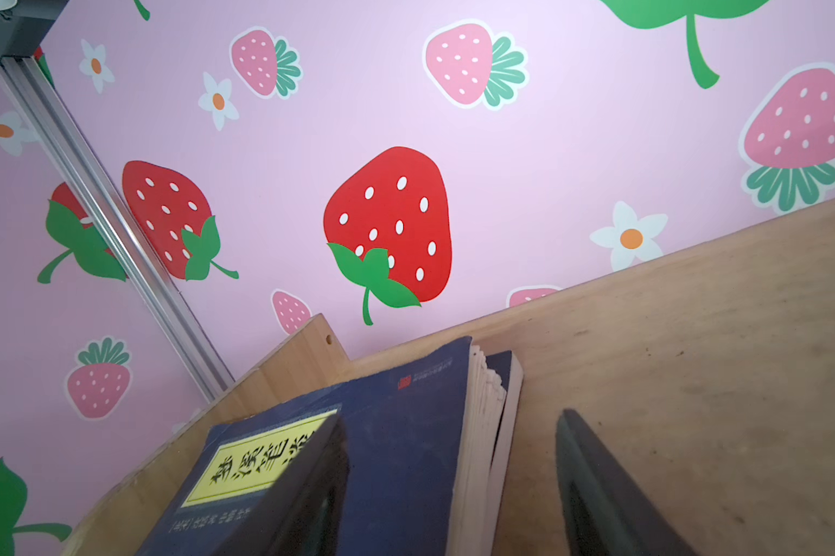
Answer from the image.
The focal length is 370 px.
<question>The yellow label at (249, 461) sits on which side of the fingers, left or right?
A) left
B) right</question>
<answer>A</answer>
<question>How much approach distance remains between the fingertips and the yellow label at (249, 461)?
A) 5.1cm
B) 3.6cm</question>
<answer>A</answer>
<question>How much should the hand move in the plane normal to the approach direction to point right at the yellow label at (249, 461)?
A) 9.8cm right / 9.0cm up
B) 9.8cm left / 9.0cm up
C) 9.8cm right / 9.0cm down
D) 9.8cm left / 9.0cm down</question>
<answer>D</answer>
